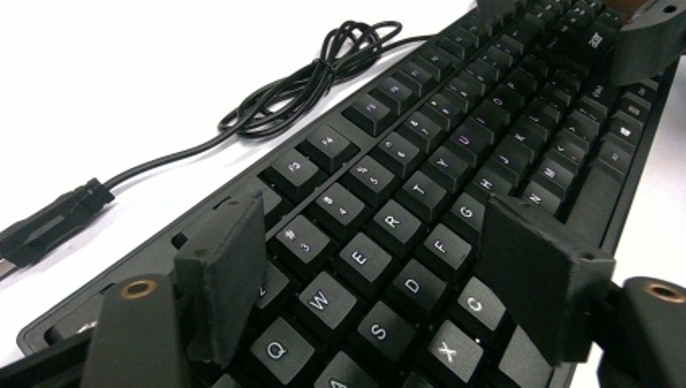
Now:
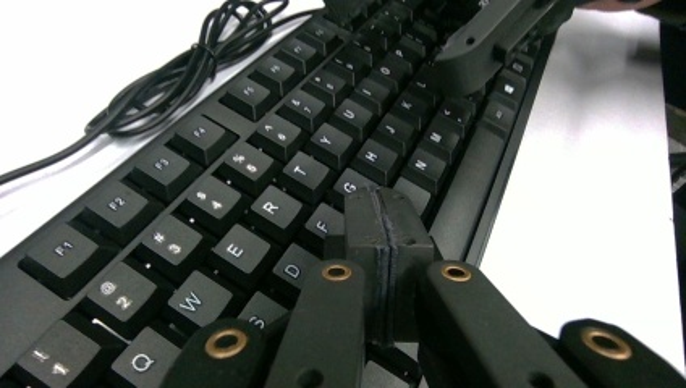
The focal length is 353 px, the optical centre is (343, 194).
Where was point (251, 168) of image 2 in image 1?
[374, 181]
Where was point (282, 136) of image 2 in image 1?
[401, 154]
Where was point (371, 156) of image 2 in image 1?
[486, 183]
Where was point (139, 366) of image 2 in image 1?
[273, 353]
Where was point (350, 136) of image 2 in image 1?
[465, 161]
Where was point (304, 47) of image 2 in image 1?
[421, 71]
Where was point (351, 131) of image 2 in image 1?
[466, 157]
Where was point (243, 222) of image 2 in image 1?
[366, 231]
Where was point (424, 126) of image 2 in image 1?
[537, 160]
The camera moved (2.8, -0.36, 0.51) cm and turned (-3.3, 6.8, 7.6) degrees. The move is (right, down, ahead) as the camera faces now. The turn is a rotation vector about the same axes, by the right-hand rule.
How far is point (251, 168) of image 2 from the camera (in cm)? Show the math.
Match in image 1: (374, 181)
Lens distortion: small
Without the rotation = (374, 181) rotated by (3.3, -6.8, -7.6) degrees = (329, 159)
Parallax in x = 329 - 251 = 78 px
Pixels from centre = 329 - 343 = -14 px
Depth = (focal length · move right - pixels from centre · move ahead) / parallax = (353 · 2.8 - (-14) · 0.51) / 78 = (988.4 - (-7.14)) / 78 = 995.54 / 78 = 12.8 cm
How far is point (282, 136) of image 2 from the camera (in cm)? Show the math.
Match in image 1: (401, 154)
Lens distortion: small
Without the rotation = (401, 154) rotated by (3.3, -6.8, -7.6) degrees = (352, 129)
Parallax in x = 352 - 282 = 70 px
Pixels from centre = 352 - 343 = 9 px
Depth = (focal length · move right - pixels from centre · move ahead) / parallax = (353 · 2.8 - 9 · 0.51) / 70 = (988.4 - 4.59) / 70 = 983.81 / 70 = 14.1 cm
